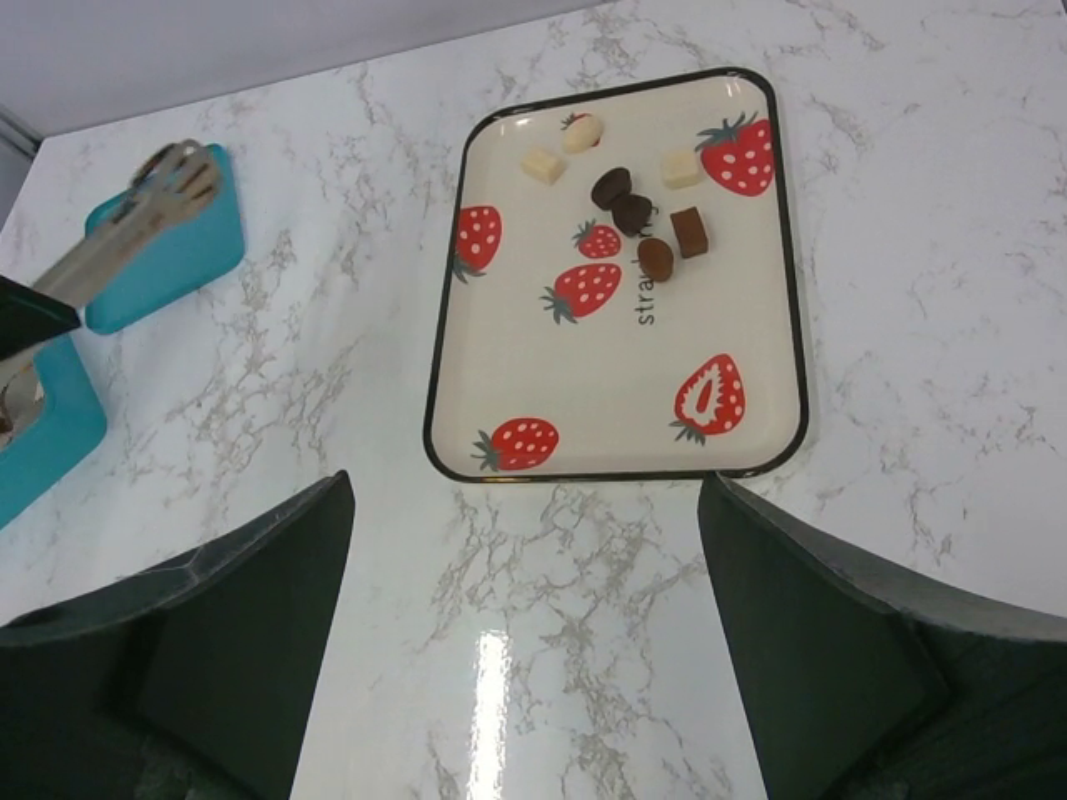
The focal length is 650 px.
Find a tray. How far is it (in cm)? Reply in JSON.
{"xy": [669, 382], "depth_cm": 45.6}
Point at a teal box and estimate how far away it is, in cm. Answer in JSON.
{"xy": [202, 249], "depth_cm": 66.3}
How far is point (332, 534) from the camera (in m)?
0.13
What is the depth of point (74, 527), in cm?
57.0
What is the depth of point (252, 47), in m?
0.73
